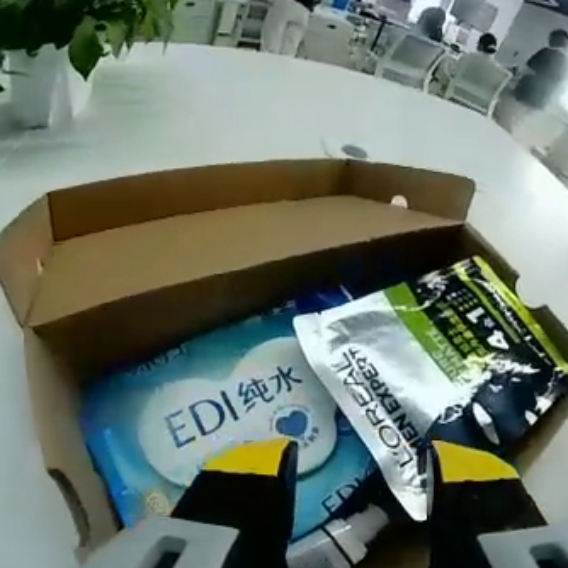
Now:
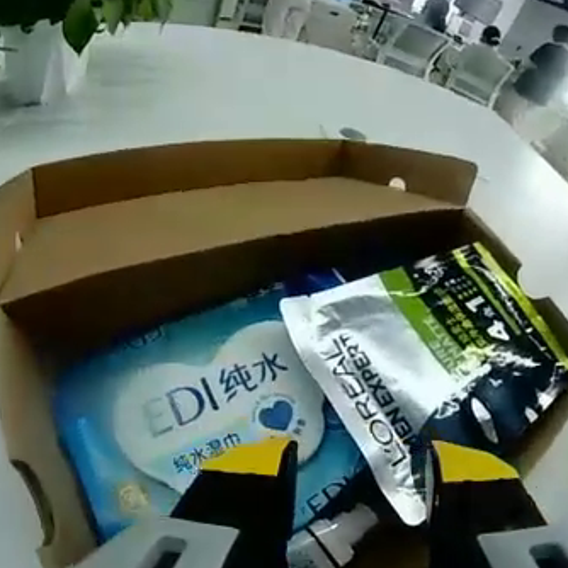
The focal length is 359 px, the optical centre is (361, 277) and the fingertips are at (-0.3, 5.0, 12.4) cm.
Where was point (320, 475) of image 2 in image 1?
[334, 477]
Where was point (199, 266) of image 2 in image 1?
[216, 287]
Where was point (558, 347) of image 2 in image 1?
[556, 353]
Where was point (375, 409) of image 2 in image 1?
[383, 416]
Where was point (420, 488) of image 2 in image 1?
[425, 488]
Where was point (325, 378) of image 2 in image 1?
[337, 388]
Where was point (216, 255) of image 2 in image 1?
[233, 277]
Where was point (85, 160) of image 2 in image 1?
[99, 185]
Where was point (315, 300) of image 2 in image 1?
[325, 316]
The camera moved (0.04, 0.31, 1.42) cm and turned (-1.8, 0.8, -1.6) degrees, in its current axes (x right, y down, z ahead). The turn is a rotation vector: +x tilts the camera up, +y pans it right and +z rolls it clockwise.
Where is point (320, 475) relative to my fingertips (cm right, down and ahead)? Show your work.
In image 1: (334, 477)
Lens distortion: too large to triangulate
Estimated depth ≈ 14.4 cm
Right of the camera ≈ -1.9 cm
Down from the camera ≈ 8.9 cm
From the fingertips = (right, down, depth) - fingertips = (-1.9, 8.9, 14.4) - (-0.3, 5.0, 12.4) = (-1.6, 3.9, 2.0) cm
Would the fingertips close on that exact spot? no
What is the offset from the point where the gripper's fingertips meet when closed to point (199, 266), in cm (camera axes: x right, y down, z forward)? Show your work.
In image 1: (216, 287)
Lens distortion: too large to triangulate
Estimated depth ≈ 15.0 cm
Right of the camera ≈ -7.3 cm
Down from the camera ≈ -0.5 cm
From the fingertips = (right, down, depth) - fingertips = (-7.3, -0.5, 15.0) - (-0.3, 5.0, 12.4) = (-7.0, -5.5, 2.6) cm
Would the fingertips close on that exact spot? no
